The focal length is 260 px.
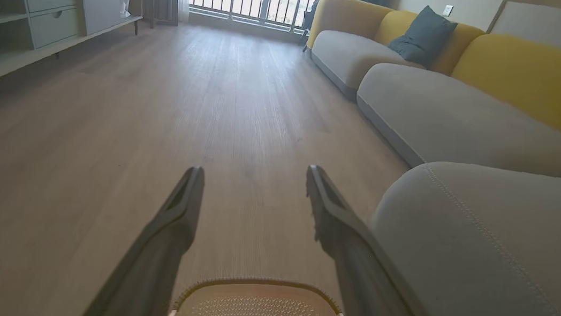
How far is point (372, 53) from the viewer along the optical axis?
178.7 cm

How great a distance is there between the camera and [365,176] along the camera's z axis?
1.17m

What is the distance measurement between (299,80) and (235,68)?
0.51 meters

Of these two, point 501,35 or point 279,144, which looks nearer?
point 279,144

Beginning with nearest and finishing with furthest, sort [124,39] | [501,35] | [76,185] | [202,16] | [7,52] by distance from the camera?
[76,185], [7,52], [501,35], [124,39], [202,16]

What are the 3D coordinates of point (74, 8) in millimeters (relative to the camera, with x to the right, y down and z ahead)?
(-1092, -794, 1248)

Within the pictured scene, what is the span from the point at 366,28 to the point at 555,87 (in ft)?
5.75

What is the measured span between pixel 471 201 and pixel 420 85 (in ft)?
3.08

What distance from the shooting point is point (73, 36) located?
1295mm

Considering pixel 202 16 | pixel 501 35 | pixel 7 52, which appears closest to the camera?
pixel 7 52

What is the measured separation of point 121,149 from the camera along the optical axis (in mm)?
939

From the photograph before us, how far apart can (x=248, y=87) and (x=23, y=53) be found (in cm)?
115.0

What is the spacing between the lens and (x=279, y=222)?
83.1 cm

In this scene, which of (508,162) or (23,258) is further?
(508,162)

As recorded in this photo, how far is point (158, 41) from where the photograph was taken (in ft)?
7.24

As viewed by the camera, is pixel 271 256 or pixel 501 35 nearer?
pixel 271 256

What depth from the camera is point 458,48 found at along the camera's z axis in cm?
170.3

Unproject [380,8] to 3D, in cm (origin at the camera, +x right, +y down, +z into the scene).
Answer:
(96.9, -145.3, 250.8)

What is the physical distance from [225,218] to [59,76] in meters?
1.29

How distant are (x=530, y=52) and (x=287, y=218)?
1.50 metres

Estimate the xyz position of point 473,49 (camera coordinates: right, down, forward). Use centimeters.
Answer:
(119.4, -67.1, 162.5)

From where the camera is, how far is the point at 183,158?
980mm

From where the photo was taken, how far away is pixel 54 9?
1.10 meters
